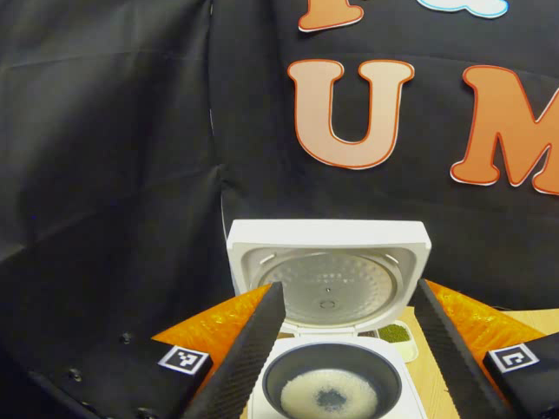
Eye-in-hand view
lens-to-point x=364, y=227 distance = 29.0 cm.
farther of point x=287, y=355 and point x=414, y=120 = Point x=414, y=120.
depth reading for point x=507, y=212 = 47.0 cm.
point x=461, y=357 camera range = 6.9 cm.
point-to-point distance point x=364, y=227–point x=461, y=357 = 22.7 cm.
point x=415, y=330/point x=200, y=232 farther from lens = Point x=200, y=232.
